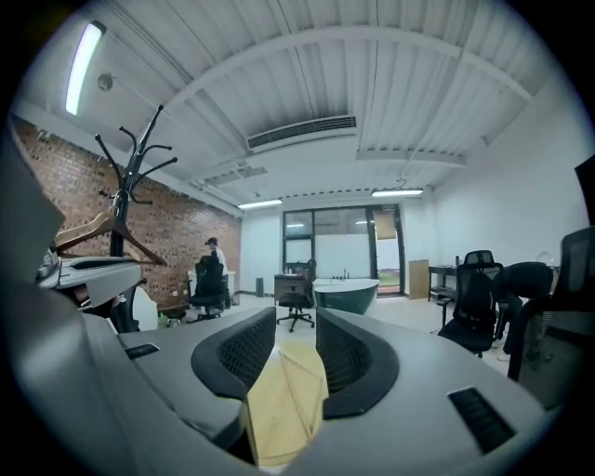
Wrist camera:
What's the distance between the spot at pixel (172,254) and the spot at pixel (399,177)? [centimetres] 1066.9 cm
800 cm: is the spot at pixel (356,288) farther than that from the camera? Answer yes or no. no
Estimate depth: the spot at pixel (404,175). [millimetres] 5334 mm
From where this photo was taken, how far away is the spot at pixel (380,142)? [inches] 150.0 in
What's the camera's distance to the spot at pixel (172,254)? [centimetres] 478.3 cm
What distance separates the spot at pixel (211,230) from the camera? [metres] 7.097 m
